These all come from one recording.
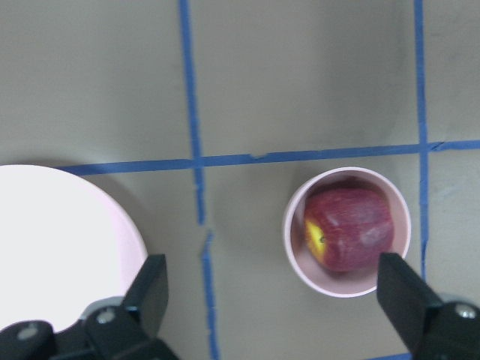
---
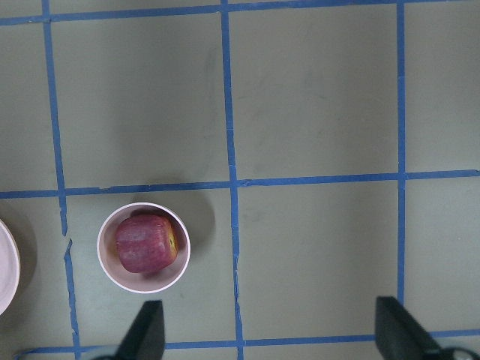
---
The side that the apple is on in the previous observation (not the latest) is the right.
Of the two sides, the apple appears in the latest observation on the left.
